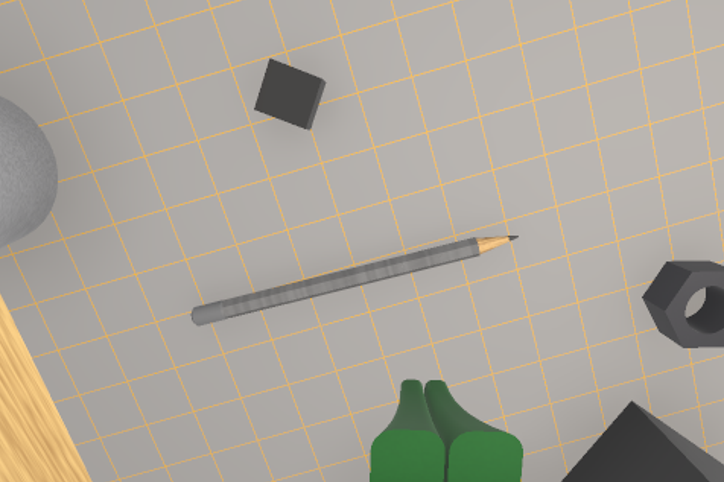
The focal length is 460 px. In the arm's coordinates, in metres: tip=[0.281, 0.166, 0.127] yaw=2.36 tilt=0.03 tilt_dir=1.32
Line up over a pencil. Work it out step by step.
Pencil: pixel (346, 279)
Going straight down, the gripper lands at: (409, 302)
Offset right in the picture ~ -0.027 m
Offset up in the picture ~ 0.011 m
Picture right, in the arm's axes = (cos(yaw), sin(yaw)) = (cos(2.36), sin(2.36)) = (-0.710, 0.704)
Picture up, in the arm's axes = (-sin(yaw), cos(yaw)) = (-0.704, -0.710)
Move = offset right * picture right + offset up * picture up = -0.027 * (-0.710, 0.704) + 0.011 * (-0.704, -0.710) = (0.011, -0.027) m
New position = tip + move = (0.281, 0.166) + (0.011, -0.027) = (0.292, 0.139) m
Distance to move = sqrt(0.011**2 + (-0.027)**2) = 0.029 m
Already lined up (within 0.02 m)? 0.029 >= 0.02, so no
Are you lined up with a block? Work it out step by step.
Block: pixel (289, 95)
Going straight down, the gripper lands at: (409, 302)
Offset right in the picture ~ -0.048 m
Offset up in the picture ~ 0.082 m
Picture right, in the arm's axes = (cos(yaw), sin(yaw)) = (cos(2.36), sin(2.36)) = (-0.710, 0.704)
Picture up, in the arm's axes = (-sin(yaw), cos(yaw)) = (-0.704, -0.710)
Move = offset right * picture right + offset up * picture up = -0.048 * (-0.710, 0.704) + 0.082 * (-0.704, -0.710) = (-0.024, -0.092) m
New position = tip + move = (0.281, 0.166) + (-0.024, -0.092) = (0.257, 0.074) m
Distance to move = sqrt((-0.024)**2 + (-0.092)**2) = 0.095 m
Lined up (within 0.02 m)? 0.095 >= 0.02, so no
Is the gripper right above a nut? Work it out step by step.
Nut: pixel (712, 313)
Going straight down, the gripper lands at: (409, 302)
Offset right in the picture ~ 0.128 m
Offset up in the picture ~ 0.000 m
Picture right, in the arm's axes = (cos(yaw), sin(yaw)) = (cos(2.36), sin(2.36)) = (-0.710, 0.704)
Picture up, in the arm's axes = (-sin(yaw), cos(yaw)) = (-0.704, -0.710)
Move = offset right * picture right + offset up * picture up = 0.128 * (-0.710, 0.704) + 0.000 * (-0.704, -0.710) = (-0.091, 0.090) m
New position = tip + move = (0.281, 0.166) + (-0.091, 0.090) = (0.190, 0.256) m
Distance to move = sqrt((-0.091)**2 + 0.090**2) = 0.128 m
Lined up (within 0.02 m)? 0.128 >= 0.02, so no
